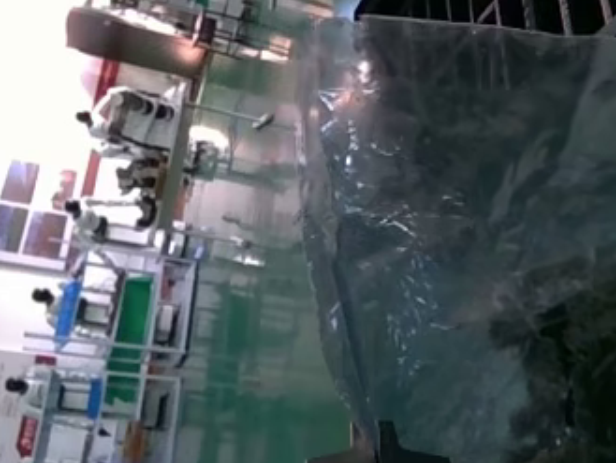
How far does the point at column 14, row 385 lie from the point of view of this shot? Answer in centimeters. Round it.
670 centimeters.
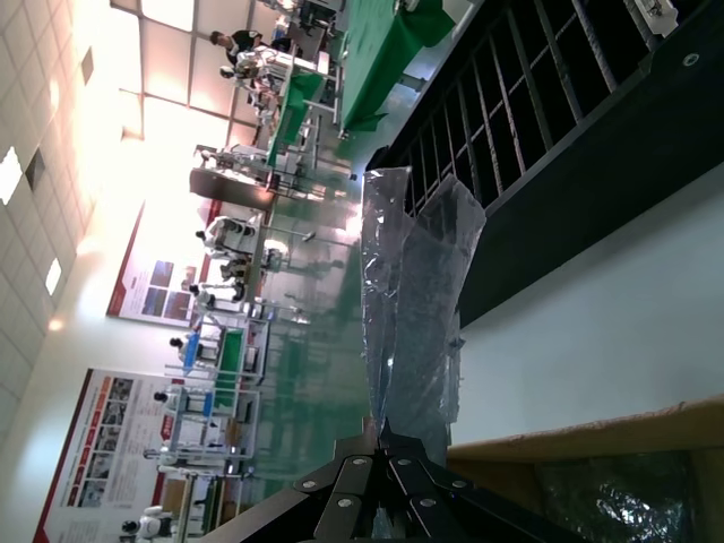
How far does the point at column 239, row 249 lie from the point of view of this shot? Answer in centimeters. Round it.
488 centimeters.
